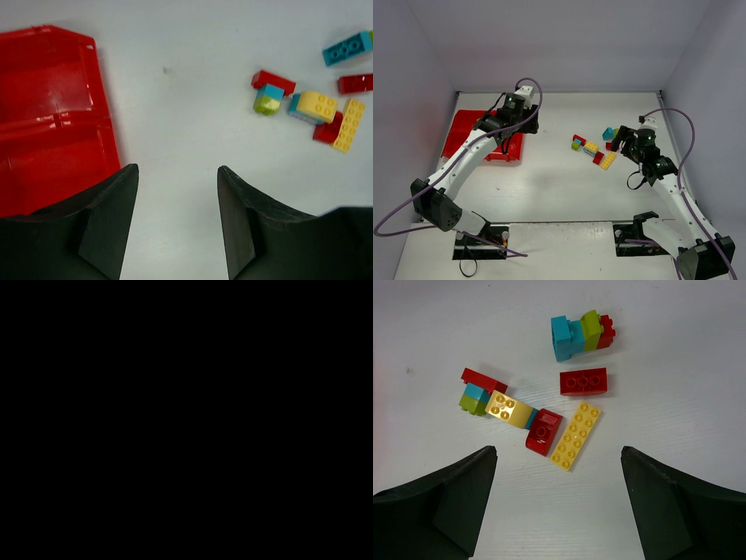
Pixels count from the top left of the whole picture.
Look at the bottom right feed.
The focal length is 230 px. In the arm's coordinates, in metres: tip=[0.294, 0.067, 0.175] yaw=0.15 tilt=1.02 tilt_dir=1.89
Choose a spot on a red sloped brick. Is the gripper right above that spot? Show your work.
Red sloped brick: at (544, 432)
Where the gripper would land: (593, 451)
Offset right in the image ≈ -0.065 m
Offset up in the image ≈ 0.027 m
Image right, in the arm's axes = (cos(yaw), sin(yaw)) = (cos(0.15), sin(0.15)) = (0.989, 0.149)
Image up, in the arm's axes = (-sin(yaw), cos(yaw)) = (-0.149, 0.989)
Move = offset right · image right + offset up · image up = -0.065 · (0.989, 0.149) + 0.027 · (-0.149, 0.989) = (-0.068, 0.017) m
New position = tip + move = (0.294, 0.067) + (-0.068, 0.017) = (0.226, 0.084) m
Distance to move = √((-0.068)² + 0.017²) = 0.070 m
Lined up (within 0.02 m)? 0.070 ≥ 0.02, so no
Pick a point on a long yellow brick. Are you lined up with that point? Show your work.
Long yellow brick: at (575, 436)
Where the gripper would land: (593, 451)
Offset right in the image ≈ -0.023 m
Offset up in the image ≈ 0.021 m
Image right, in the arm's axes = (cos(yaw), sin(yaw)) = (cos(0.15), sin(0.15)) = (0.989, 0.149)
Image up, in the arm's axes = (-sin(yaw), cos(yaw)) = (-0.149, 0.989)
Move = offset right · image right + offset up · image up = -0.023 · (0.989, 0.149) + 0.021 · (-0.149, 0.989) = (-0.026, 0.017) m
New position = tip + move = (0.294, 0.067) + (-0.026, 0.017) = (0.268, 0.084) m
Distance to move = √((-0.026)² + 0.017²) = 0.031 m
Lined up (within 0.02 m)? 0.031 ≥ 0.02, so no
